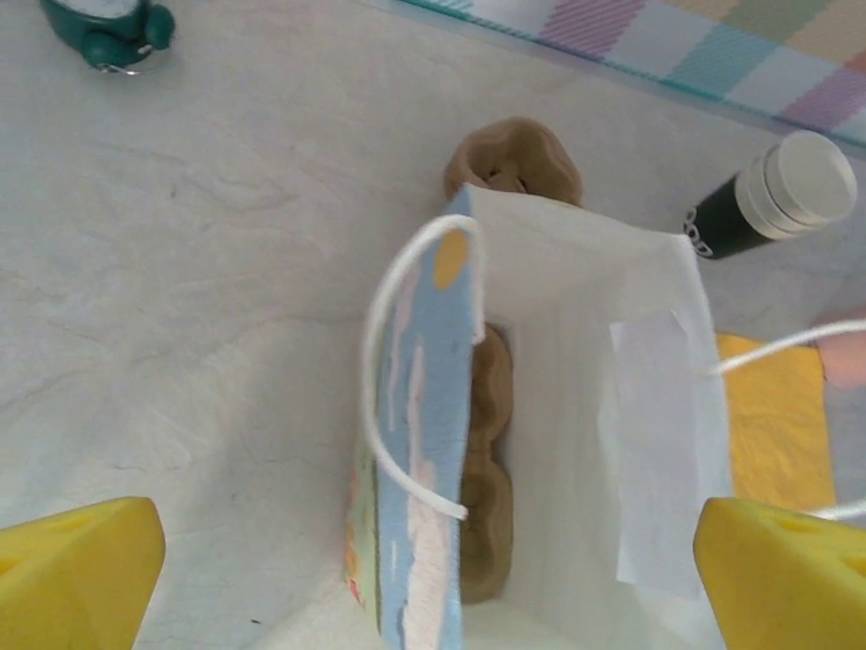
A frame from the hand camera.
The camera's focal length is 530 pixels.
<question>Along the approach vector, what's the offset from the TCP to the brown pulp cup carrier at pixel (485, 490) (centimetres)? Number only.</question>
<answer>24.6</answer>
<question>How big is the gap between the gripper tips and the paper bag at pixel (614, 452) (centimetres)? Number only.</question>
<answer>21.7</answer>
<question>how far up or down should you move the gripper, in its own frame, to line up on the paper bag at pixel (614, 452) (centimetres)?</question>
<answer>down by 11.2</answer>
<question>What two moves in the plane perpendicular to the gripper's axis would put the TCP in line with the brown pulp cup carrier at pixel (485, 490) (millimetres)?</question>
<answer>right by 46 / down by 222</answer>
